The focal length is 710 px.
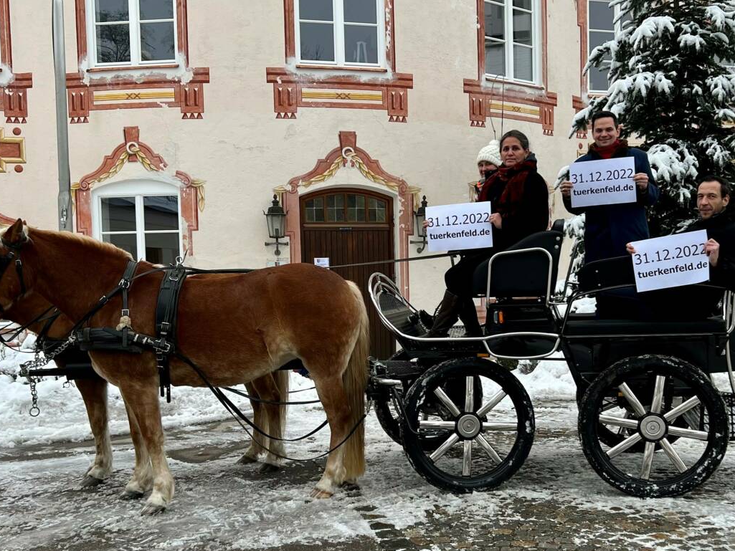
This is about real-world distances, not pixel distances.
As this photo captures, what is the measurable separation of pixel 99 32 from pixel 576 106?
717cm

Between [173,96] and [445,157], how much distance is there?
3784mm

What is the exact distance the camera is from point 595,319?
4.48 meters

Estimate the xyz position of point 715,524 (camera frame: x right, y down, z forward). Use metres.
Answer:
(1.74, 1.24, 3.57)

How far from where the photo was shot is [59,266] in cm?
426

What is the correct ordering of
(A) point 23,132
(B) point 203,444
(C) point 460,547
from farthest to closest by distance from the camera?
(A) point 23,132, (B) point 203,444, (C) point 460,547

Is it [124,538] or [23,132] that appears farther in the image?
[23,132]

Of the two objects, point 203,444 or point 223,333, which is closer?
point 223,333

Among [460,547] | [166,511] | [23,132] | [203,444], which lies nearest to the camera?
[460,547]

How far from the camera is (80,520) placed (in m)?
3.94

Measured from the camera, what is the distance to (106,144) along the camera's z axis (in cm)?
930

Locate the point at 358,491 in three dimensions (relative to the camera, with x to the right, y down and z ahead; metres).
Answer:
(-0.06, 1.29, 4.25)

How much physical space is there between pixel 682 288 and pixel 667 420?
768 mm

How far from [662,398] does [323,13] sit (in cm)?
752

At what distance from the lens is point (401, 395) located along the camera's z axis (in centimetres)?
451

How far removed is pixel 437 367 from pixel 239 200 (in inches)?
232

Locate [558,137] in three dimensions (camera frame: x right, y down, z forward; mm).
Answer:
(2959, -2128, 11032)

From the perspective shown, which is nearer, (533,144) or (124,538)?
(124,538)

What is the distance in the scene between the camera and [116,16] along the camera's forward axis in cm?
955

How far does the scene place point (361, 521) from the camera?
12.3 feet

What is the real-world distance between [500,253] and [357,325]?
0.95m

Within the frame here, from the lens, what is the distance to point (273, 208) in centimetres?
930

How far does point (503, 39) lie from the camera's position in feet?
34.9
